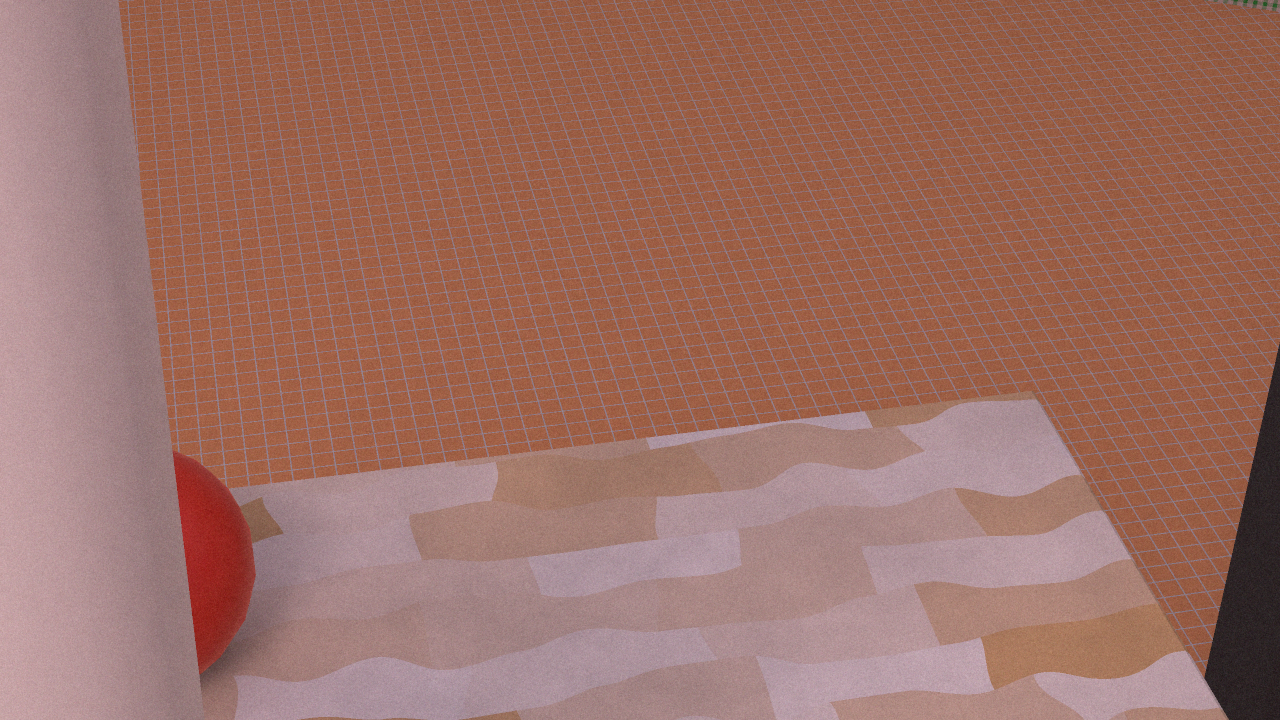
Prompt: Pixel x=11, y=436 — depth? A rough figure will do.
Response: Approx. 299mm.

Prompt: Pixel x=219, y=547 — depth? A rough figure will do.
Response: Approx. 678mm.

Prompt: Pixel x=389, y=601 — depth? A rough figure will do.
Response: Approx. 744mm.

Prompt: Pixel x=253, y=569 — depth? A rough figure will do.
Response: Approx. 700mm.

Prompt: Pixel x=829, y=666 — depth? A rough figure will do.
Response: Approx. 722mm.

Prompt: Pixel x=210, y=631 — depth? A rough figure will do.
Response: Approx. 678mm.

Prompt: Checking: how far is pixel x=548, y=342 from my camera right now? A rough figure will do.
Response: Approx. 2163mm.

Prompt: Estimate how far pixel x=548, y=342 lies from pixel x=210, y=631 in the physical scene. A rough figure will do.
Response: Approx. 1488mm.

